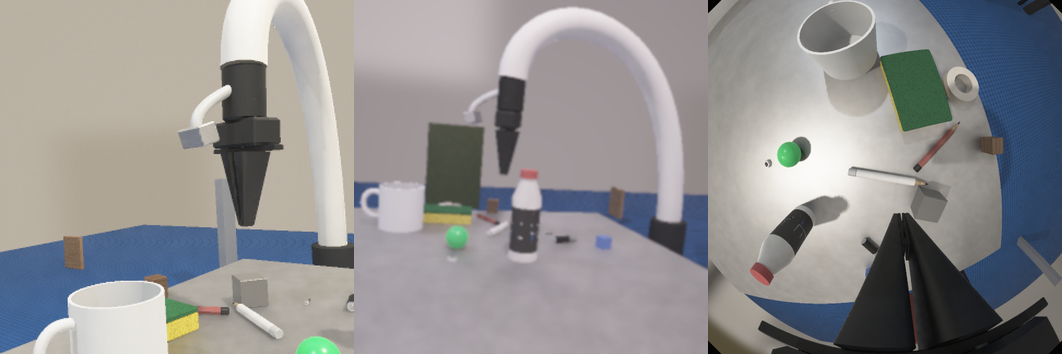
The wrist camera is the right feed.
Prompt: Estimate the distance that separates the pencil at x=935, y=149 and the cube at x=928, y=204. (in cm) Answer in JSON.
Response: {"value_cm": 8.3}

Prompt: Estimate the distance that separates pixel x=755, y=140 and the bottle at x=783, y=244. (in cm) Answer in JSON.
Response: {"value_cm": 20.1}

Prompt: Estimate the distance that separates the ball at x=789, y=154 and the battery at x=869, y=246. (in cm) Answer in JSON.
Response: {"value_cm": 20.7}

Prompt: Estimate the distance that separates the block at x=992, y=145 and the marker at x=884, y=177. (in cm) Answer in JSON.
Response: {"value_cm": 17.7}

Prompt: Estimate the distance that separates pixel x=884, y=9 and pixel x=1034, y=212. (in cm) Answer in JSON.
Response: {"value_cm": 196.9}

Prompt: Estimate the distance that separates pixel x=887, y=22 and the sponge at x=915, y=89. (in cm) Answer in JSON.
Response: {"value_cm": 14.8}

